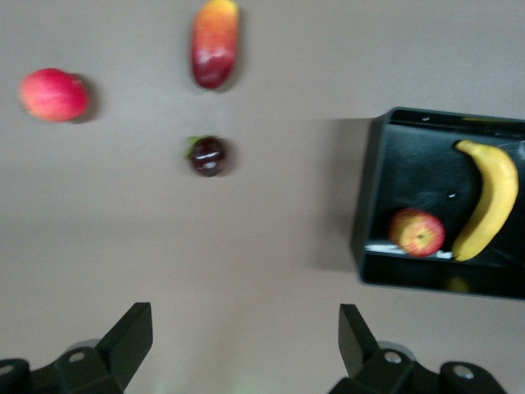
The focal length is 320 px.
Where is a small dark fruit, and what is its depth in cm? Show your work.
Pixel: (207, 155)
Opposite edges: (206, 135), (206, 176)
Size in pixels = 176 − 135 = 41 px
Physical size ≈ 6.0 cm
Distance = focal length × physical size / size in pixels = 320 × 6.0 / 41 = 46.8 cm
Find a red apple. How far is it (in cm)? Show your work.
Pixel: (416, 230)
Opposite edges: (394, 214), (439, 248)
Size in pixels = √((439 − 394)² + (248 − 214)²) = 56 px
Physical size ≈ 8.0 cm
Distance = focal length × physical size / size in pixels = 320 × 8.0 / 56 = 45.7 cm
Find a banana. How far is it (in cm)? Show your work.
Pixel: (496, 167)
Opposite edges: (484, 248), (487, 145)
Size in pixels = √((487 − 484)² + (248 − 145)²) = 103 px
Physical size ≈ 15.8 cm
Distance = focal length × physical size / size in pixels = 320 × 15.8 / 103 = 49.1 cm
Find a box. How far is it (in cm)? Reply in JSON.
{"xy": [414, 167], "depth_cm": 50.5}
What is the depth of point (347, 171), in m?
0.512
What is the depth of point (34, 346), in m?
0.606
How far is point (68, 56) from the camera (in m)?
0.485
